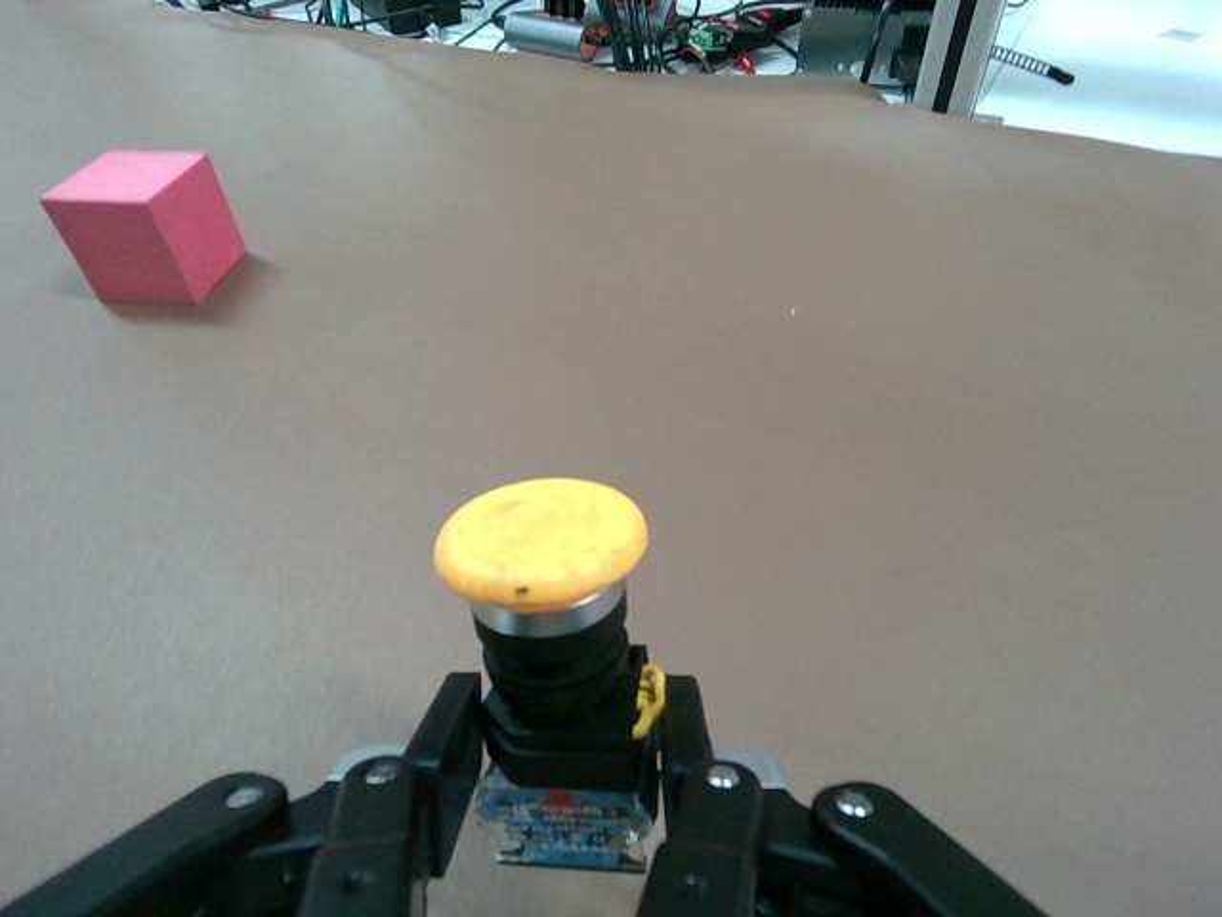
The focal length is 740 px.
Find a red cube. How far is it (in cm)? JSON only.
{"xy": [146, 224], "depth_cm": 36.6}
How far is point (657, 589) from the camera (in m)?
0.257
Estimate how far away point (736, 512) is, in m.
0.282
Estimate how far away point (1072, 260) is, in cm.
40.4
